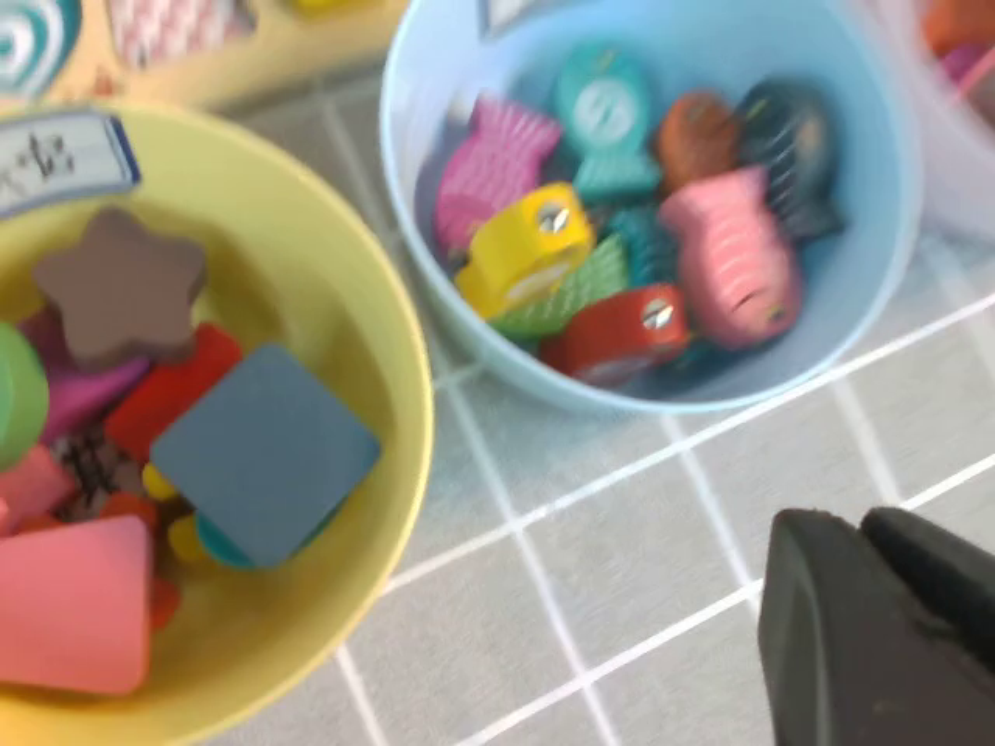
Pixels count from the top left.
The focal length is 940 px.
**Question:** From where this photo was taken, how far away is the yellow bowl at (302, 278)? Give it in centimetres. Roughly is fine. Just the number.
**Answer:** 21

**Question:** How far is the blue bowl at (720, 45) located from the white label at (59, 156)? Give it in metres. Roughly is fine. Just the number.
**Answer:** 0.16

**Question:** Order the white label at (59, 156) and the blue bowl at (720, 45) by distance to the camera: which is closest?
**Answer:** white label

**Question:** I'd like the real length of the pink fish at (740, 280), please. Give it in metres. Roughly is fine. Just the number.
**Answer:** 0.04

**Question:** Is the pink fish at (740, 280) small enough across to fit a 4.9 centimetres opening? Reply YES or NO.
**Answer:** YES

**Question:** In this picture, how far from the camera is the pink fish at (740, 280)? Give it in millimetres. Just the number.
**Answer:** 221

